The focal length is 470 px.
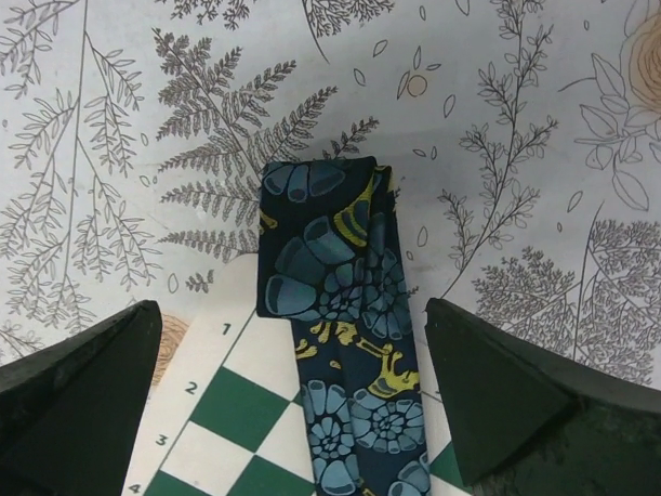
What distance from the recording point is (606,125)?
0.590 feet

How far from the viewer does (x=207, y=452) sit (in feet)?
0.756

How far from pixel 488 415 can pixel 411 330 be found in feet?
0.296

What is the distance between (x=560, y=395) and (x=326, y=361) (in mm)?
136

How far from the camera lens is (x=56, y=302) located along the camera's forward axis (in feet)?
0.677

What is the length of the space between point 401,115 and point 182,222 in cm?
9.9

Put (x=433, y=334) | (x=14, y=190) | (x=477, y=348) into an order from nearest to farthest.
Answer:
1. (x=477, y=348)
2. (x=433, y=334)
3. (x=14, y=190)

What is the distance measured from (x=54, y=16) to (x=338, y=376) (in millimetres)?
184

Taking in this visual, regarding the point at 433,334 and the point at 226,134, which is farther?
the point at 226,134

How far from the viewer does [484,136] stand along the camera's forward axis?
0.182m

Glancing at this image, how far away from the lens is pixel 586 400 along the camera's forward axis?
2.86 inches

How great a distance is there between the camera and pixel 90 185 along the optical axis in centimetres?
18.9

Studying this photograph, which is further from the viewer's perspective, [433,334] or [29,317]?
[29,317]

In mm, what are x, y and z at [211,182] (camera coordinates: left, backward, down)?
(49, -188, -27)

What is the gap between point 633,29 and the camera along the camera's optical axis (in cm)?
17.0

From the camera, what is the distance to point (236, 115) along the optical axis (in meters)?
0.180

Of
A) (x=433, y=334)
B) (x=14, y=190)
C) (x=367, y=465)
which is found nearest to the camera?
(x=433, y=334)

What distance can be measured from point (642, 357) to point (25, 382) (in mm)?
231

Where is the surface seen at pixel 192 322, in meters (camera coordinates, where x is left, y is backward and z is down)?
(0.063, -0.208, 0.034)

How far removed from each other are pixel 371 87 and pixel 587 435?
0.456 ft

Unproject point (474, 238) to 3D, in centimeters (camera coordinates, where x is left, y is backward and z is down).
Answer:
(-5.8, -19.4, -0.4)

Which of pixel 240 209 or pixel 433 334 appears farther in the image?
pixel 240 209

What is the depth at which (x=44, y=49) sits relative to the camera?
17.2 cm
